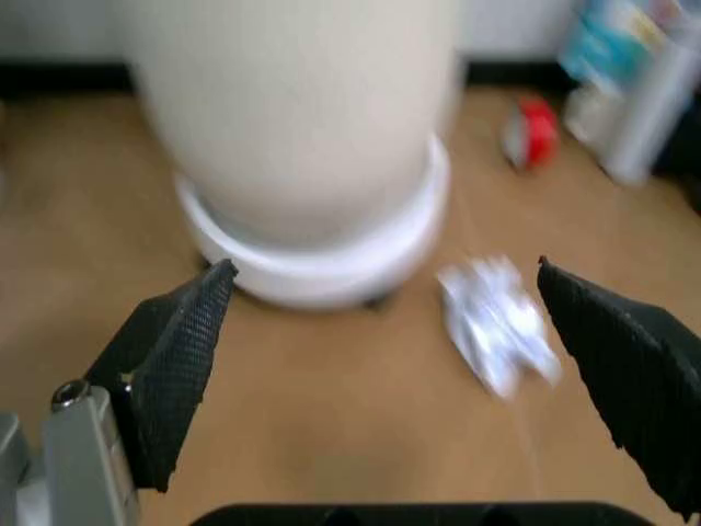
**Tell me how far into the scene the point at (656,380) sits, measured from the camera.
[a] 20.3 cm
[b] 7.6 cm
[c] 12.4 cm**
b

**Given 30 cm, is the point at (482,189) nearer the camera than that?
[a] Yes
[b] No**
b

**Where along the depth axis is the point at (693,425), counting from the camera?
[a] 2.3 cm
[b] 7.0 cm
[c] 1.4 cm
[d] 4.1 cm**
b

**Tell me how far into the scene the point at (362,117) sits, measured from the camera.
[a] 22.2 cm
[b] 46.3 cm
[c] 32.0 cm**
c

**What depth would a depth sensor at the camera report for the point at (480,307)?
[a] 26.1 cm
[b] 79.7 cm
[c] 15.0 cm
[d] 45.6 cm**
d

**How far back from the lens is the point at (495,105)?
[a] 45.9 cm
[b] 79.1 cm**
b

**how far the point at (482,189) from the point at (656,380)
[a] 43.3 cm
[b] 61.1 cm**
b

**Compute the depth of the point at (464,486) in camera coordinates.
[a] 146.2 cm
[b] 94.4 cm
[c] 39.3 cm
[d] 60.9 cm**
c

